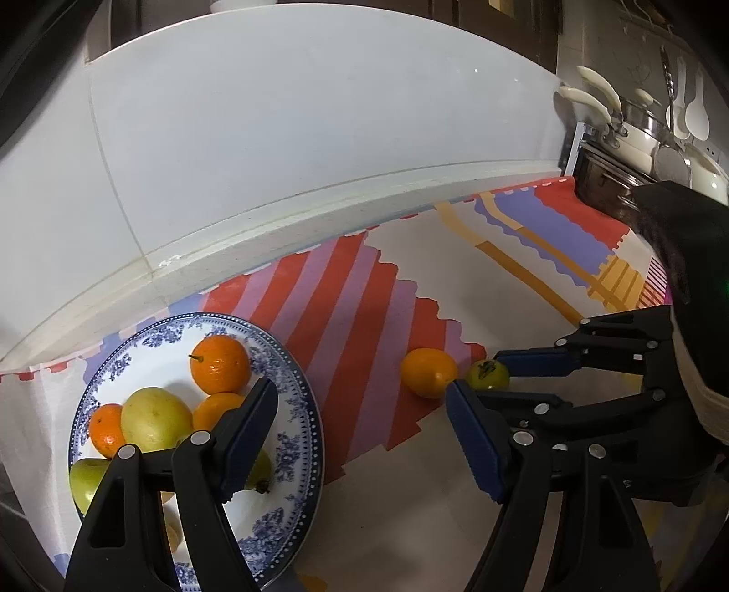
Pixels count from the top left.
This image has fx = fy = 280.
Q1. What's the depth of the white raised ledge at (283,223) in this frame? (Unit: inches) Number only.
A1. 9.5

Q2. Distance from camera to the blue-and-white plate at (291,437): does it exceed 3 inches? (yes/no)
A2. Yes.

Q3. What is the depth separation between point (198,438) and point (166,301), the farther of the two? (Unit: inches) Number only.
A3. 5.6

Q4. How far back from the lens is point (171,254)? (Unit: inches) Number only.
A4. 8.0

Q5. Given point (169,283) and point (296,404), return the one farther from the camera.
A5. point (169,283)

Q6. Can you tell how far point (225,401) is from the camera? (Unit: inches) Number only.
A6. 5.5

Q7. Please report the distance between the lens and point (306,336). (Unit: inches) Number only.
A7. 8.1

